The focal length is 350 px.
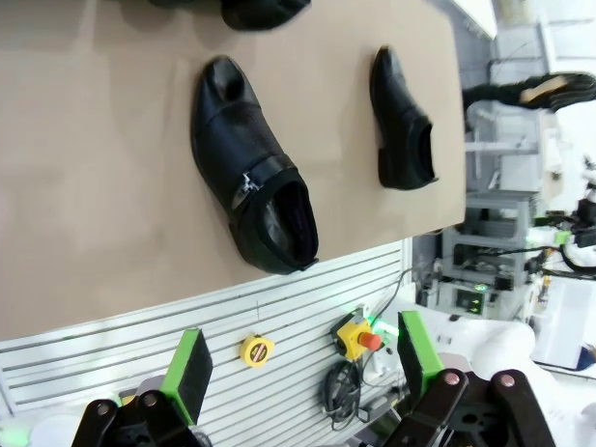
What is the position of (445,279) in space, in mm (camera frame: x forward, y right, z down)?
(2773, 1250, 470)

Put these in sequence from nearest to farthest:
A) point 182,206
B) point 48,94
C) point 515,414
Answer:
point 515,414 → point 48,94 → point 182,206

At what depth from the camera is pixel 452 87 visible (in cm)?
82.4

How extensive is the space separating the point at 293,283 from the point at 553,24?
14.295 feet

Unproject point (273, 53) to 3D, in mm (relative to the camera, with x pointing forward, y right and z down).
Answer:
(460, -34, -242)

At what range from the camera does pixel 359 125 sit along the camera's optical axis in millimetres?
591

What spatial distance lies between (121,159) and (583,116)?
13.061 feet

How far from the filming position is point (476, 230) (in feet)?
8.73

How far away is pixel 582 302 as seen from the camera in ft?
6.75

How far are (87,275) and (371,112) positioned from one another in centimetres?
52.2

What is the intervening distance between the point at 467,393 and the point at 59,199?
37.4 centimetres

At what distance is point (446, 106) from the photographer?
80.3 cm

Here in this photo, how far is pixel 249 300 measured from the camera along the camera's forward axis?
2.104ft

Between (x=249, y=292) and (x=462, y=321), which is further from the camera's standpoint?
(x=462, y=321)

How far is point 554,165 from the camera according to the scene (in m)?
1.98

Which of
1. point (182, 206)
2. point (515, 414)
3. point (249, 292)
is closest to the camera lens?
point (515, 414)

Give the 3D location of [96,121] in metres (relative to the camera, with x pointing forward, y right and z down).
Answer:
(0.321, -0.214, -0.110)

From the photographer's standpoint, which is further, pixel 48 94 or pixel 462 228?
pixel 462 228

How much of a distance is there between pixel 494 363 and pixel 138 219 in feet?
2.31

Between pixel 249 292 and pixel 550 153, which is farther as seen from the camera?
pixel 550 153

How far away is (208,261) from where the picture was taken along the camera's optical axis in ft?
1.40

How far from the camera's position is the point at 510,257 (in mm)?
2401

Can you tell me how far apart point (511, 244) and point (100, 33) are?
100.86 inches
